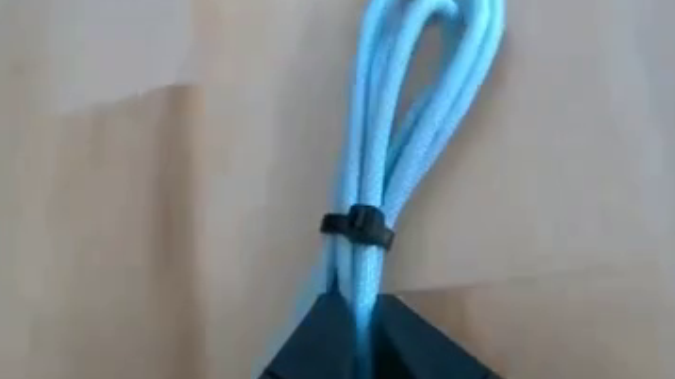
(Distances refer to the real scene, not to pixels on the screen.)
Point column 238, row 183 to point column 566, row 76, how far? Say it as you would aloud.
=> seven centimetres
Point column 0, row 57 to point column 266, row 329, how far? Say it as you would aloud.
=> eleven centimetres
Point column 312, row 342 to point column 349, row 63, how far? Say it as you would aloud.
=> six centimetres
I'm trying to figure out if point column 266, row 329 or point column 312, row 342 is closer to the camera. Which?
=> point column 312, row 342
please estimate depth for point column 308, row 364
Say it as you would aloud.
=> eight centimetres
